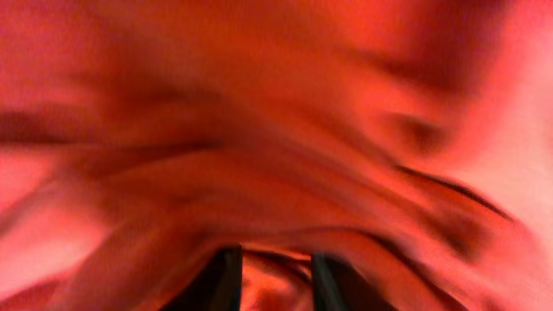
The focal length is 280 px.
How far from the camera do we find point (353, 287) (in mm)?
60

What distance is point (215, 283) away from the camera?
0.209 ft

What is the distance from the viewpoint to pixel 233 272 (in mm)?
78
